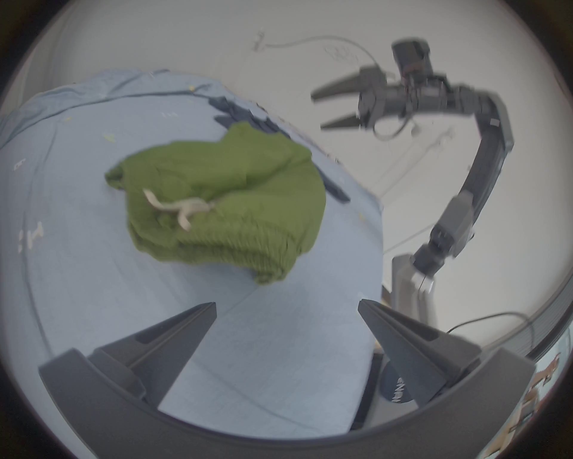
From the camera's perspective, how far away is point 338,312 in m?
0.184

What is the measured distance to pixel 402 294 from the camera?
0.955 ft

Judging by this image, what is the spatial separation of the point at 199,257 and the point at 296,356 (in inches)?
5.06

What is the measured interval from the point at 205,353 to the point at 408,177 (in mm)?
970

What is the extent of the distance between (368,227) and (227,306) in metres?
0.452

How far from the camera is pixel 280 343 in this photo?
4.95 inches

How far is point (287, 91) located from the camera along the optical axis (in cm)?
75.4

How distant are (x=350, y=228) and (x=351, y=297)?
0.649 feet

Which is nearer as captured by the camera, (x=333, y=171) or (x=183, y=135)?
(x=183, y=135)

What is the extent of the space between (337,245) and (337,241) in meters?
0.014

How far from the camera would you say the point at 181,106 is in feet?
1.196

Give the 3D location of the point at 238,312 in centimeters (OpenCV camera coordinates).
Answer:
(-4.4, 7.6, 12.8)

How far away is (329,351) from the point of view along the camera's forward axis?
14.0cm

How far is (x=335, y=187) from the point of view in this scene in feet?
1.483

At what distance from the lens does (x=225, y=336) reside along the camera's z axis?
0.108 m

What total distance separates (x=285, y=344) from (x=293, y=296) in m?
0.054

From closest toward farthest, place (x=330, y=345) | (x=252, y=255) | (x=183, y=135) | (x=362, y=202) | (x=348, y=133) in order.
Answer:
(x=252, y=255)
(x=330, y=345)
(x=183, y=135)
(x=362, y=202)
(x=348, y=133)

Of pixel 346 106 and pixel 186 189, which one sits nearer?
pixel 186 189

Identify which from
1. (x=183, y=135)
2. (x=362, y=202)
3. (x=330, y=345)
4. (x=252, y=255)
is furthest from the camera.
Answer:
(x=362, y=202)

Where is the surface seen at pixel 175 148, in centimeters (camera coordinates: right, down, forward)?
(-15.8, -11.4, 17.2)

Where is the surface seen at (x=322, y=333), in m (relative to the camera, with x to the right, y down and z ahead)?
(0.041, 0.119, 0.153)

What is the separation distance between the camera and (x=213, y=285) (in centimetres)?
13.1

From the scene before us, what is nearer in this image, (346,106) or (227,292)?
(227,292)
